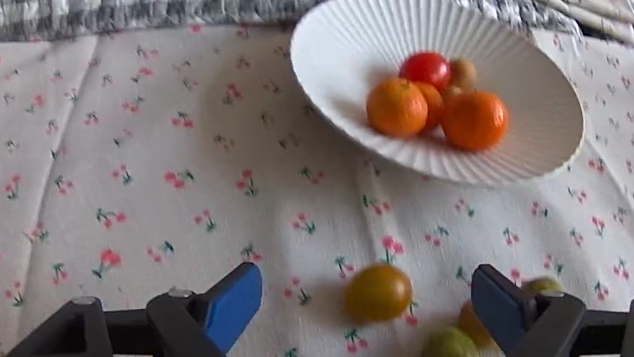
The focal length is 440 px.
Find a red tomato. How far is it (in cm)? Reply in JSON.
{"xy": [427, 66], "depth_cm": 31.0}
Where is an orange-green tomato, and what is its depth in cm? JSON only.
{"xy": [380, 288], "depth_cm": 20.0}
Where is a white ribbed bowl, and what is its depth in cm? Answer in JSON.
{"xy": [351, 42], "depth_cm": 32.8}
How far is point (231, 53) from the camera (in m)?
0.325
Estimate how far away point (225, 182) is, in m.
0.249
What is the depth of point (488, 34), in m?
0.365
